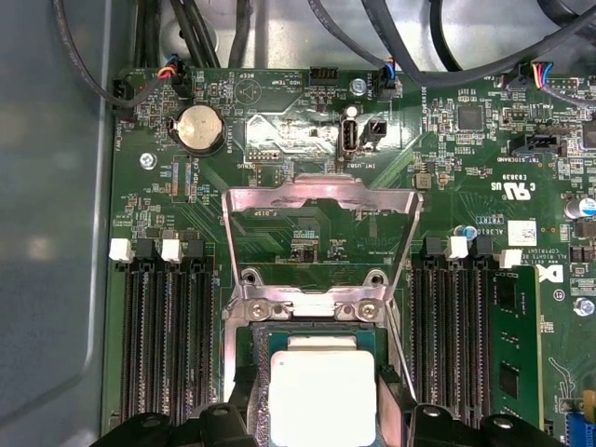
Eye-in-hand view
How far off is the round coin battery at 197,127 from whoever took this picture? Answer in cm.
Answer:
Approximately 16.1 cm.
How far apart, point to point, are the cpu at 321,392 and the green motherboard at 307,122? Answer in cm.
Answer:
It comes to 11.3 cm.
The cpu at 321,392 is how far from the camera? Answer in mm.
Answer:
Roughly 136 mm from the viewpoint.
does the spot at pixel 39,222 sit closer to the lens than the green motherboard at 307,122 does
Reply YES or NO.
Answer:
YES
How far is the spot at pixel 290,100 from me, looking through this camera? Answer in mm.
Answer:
The depth is 168 mm.
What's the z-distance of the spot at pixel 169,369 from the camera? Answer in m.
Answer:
The depth is 0.157 m.
